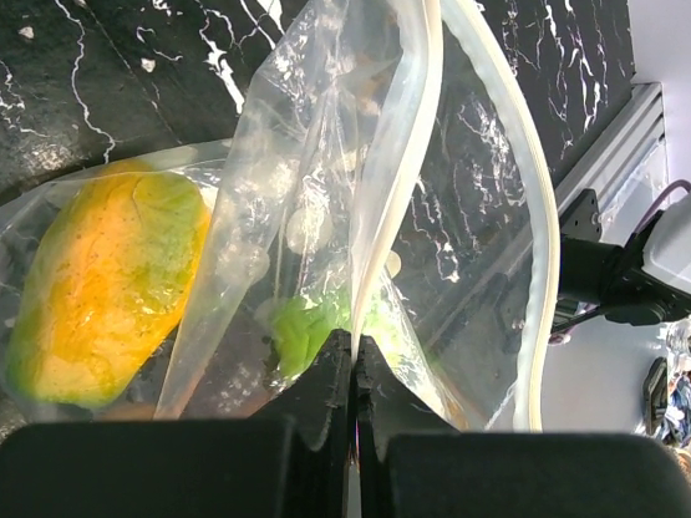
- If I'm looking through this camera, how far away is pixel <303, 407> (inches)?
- About 3.4in.
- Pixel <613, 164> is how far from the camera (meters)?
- About 0.569m.
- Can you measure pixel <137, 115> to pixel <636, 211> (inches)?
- About 24.9in.
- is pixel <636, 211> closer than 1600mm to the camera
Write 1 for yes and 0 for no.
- 1
